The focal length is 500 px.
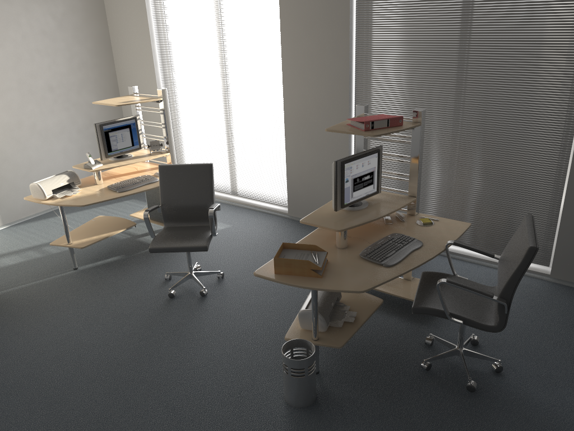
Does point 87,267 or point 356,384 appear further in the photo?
point 87,267

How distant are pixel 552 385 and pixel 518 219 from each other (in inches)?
65.2

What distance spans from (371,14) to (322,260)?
2.58m

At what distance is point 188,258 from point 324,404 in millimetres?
1896

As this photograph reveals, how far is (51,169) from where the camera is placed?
6.30 m

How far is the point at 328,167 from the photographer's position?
531 cm

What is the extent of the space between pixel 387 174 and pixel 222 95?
2.23m

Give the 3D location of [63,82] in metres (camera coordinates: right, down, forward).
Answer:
(-2.79, -1.66, 6.22)

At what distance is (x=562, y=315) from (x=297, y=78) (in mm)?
3251

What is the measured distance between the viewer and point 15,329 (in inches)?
158

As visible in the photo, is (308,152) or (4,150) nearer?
(308,152)

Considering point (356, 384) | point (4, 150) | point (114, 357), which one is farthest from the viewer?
point (4, 150)

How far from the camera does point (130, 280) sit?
183 inches

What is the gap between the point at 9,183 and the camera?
5.91 meters

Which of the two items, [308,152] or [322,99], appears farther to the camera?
[308,152]

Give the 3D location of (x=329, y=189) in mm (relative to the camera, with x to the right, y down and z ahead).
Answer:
(466, -277, 5403)

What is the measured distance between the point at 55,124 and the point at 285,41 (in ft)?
10.4

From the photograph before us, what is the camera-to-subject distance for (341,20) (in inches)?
183

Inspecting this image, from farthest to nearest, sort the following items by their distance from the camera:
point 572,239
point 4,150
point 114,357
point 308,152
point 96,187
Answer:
point 4,150 > point 308,152 > point 96,187 > point 572,239 > point 114,357

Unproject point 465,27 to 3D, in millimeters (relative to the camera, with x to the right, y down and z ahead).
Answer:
(1481, -1560, 4125)

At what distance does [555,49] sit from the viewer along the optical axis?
3810 millimetres

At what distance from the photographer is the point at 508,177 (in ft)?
14.2

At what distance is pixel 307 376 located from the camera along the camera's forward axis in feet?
9.90
